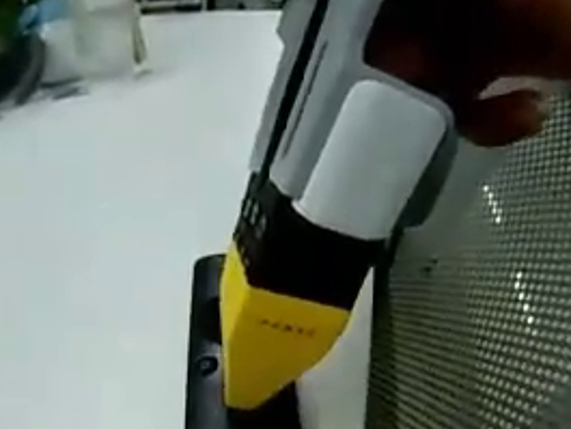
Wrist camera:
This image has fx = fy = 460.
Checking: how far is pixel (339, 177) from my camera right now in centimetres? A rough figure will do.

around 9 centimeters

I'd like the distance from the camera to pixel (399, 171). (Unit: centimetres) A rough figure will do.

around 9 centimeters

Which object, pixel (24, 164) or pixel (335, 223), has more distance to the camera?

pixel (24, 164)

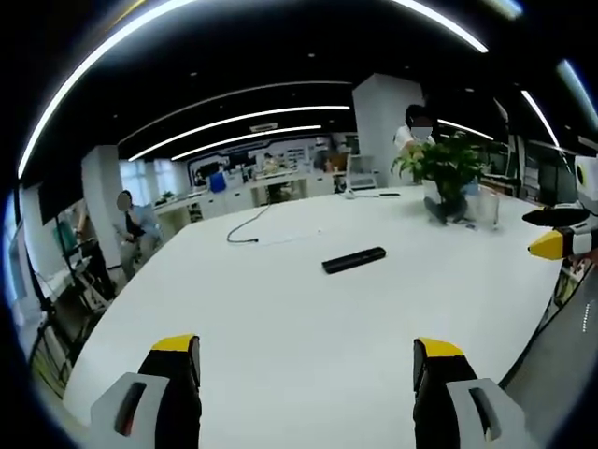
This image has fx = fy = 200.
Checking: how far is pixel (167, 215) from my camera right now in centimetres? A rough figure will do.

around 287 centimeters

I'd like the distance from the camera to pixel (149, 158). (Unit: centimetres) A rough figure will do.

around 369 centimeters

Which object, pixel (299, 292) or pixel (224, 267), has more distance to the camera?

pixel (224, 267)

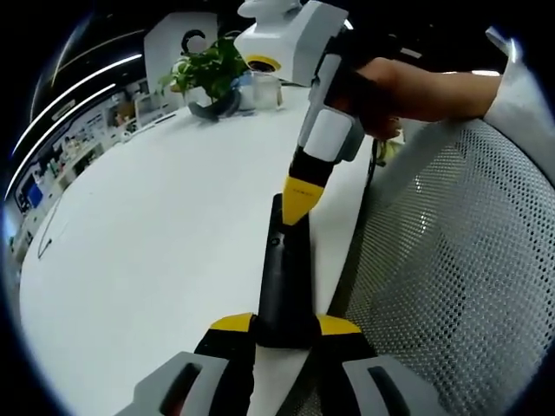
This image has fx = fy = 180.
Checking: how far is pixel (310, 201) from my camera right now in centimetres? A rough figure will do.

around 13 centimeters

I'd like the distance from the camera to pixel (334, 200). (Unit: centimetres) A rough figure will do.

around 21 centimeters

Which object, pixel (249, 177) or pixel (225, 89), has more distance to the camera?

pixel (225, 89)

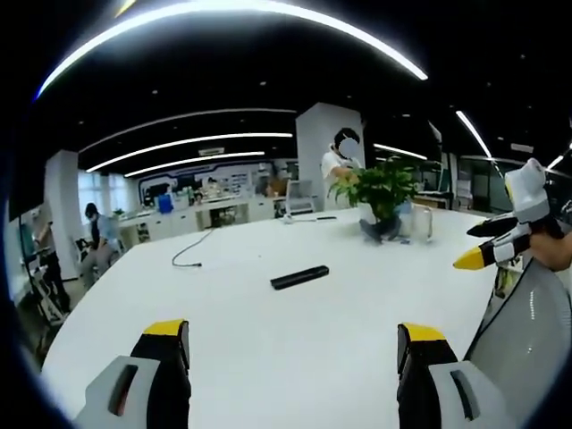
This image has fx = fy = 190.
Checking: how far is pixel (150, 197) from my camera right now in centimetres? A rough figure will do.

around 400 centimeters

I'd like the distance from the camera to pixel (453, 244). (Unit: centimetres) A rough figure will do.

around 53 centimeters

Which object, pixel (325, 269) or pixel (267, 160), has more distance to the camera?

pixel (267, 160)

